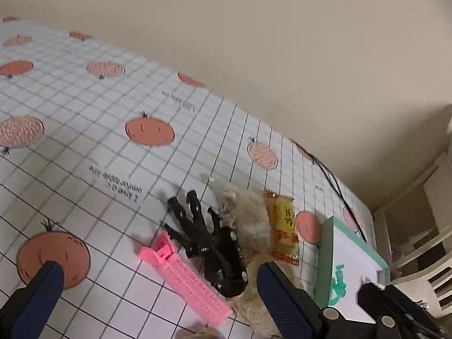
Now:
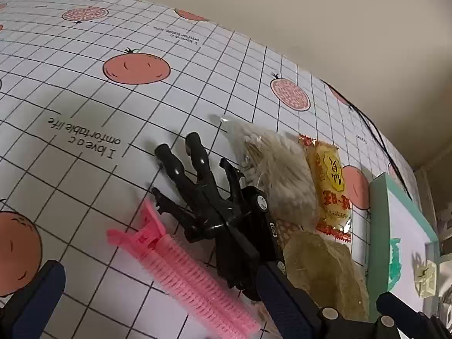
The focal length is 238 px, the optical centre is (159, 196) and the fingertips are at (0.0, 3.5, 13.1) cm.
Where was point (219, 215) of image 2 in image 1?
[206, 242]
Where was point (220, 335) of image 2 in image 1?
[207, 315]
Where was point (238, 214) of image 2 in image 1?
[218, 241]
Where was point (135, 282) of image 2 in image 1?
[153, 282]
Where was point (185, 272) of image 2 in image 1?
[187, 274]
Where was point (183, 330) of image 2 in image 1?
[182, 315]
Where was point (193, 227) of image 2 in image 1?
[190, 248]
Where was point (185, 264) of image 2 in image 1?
[186, 271]
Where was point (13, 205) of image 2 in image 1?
[67, 228]
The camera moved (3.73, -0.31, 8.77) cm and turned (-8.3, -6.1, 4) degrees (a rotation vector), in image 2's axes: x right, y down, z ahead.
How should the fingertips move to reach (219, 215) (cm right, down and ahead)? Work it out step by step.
Same point in image 1: (206, 242)
Lens distortion: too large to triangulate
Estimated depth ≈ 13.6 cm
Right of the camera = (x − centre x) × depth / focal length = (219 − 159) × 13.6 / 238 = 3.4 cm
Down from the camera = (y − centre y) × depth / focal length = (215 − 196) × 13.6 / 238 = 1.1 cm
From the fingertips = (right, down, depth) − fingertips = (3.4, 1.1, 13.6) − (0.0, 3.5, 13.1) = (3.4, -2.4, 0.5) cm
Between the fingers? no
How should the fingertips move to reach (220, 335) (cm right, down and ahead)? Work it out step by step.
Same point in image 1: (207, 315)
Lens distortion: noticeable, but triangulation still works here
Without the rotation = (207, 315) rotated by (8.3, 6.1, -4) degrees = (237, 273)
Parallax in y = 273 − 335 = -62 px
Pixels from centre = 273 − 196 = 77 px
Depth = (focal length × move down − pixels from centre × move ahead) / parallax = (238 × (-0.31) − 77 × 8.77) / (-62) = (-73.78 − 675.29) / (-62) = -749.07 / (-62) = 12.1 cm
Right of the camera ≈ 3.6 cm
Down from the camera ≈ 8.3 cm
From the fingertips = (right, down, depth) − fingertips = (3.6, 8.3, 12.1) − (0.0, 3.5, 13.1) = (3.6, 4.8, -1.0) cm
Between the fingers? no
